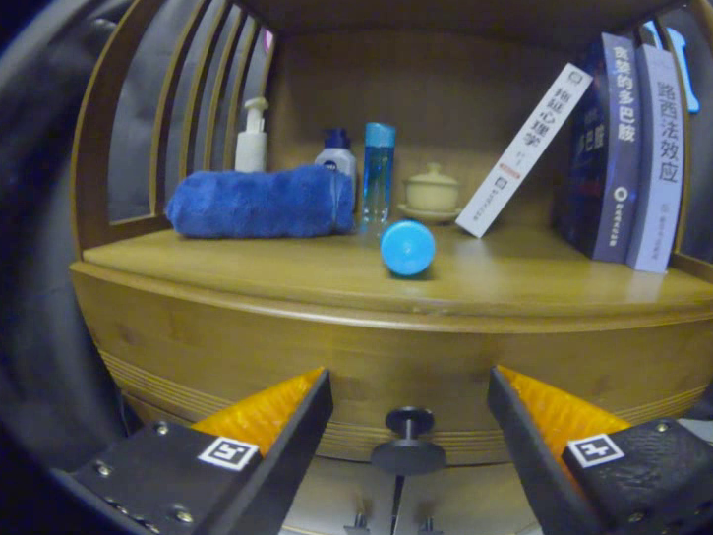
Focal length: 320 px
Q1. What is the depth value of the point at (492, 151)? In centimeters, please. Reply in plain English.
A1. 43 centimeters from the camera.

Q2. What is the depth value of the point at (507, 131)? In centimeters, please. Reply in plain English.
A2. 41 centimeters from the camera.

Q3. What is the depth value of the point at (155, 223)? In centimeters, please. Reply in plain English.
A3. 28 centimeters from the camera.

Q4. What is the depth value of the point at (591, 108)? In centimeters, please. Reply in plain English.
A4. 23 centimeters from the camera.

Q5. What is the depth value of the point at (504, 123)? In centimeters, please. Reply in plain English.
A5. 41 centimeters from the camera.

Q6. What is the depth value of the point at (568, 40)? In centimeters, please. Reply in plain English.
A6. 30 centimeters from the camera.

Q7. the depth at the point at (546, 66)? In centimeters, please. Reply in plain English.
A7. I'd say 36 centimeters.

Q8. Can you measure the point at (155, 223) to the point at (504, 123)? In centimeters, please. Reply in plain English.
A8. ~49 centimeters

